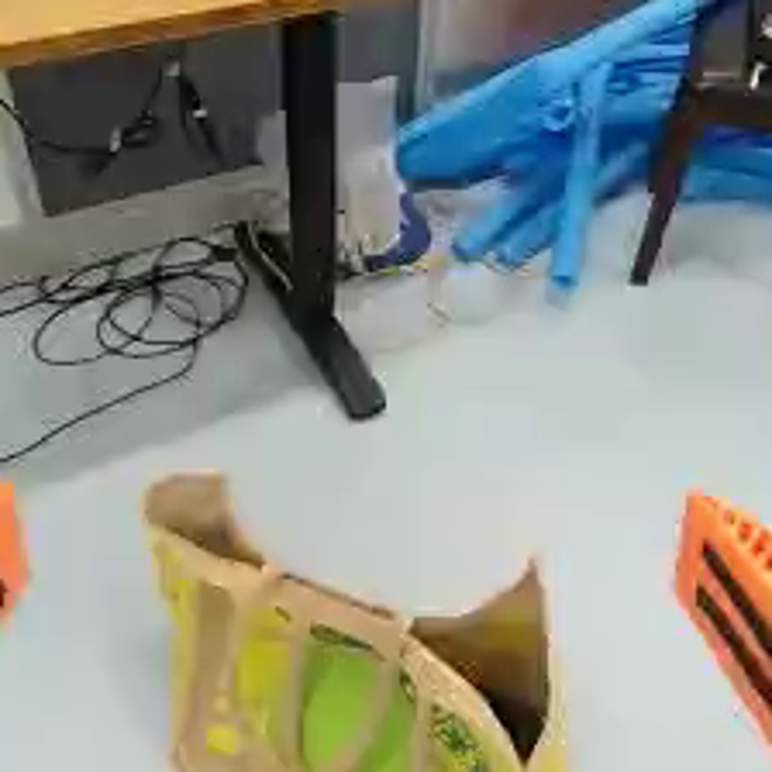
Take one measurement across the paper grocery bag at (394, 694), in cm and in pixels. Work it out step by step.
Actual size ≈ 41.1 cm
Opposite edges: (173, 632), (564, 742)
Size in the image = √((564 − 173)² + (742 − 632)²) = 406 px
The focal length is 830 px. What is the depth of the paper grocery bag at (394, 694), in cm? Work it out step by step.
Depth = focal length × actual size ÷ size in the image = 830 × 41.1 ÷ 406 = 84.0 cm
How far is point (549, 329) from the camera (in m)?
1.532
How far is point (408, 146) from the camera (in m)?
1.786
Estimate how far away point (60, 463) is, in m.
1.285
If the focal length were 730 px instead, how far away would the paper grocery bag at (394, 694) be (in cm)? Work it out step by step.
Depth = focal length × actual size ÷ size in the image = 730 × 41.1 ÷ 406 = 73.9 cm
